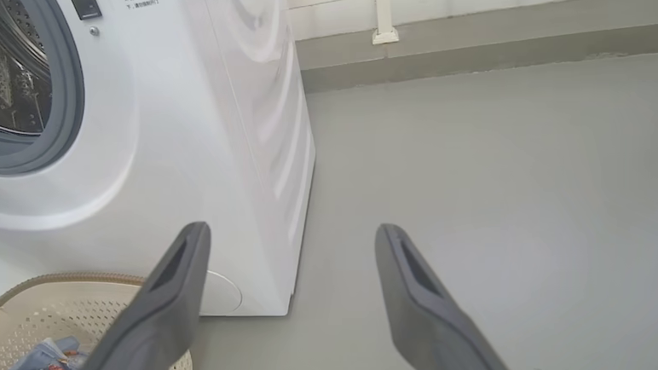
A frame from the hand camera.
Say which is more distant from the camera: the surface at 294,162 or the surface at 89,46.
The surface at 294,162
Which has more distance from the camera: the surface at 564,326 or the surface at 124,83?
The surface at 564,326
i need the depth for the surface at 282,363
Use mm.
561 mm
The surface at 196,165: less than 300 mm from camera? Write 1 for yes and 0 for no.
0
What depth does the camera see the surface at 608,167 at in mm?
794 mm
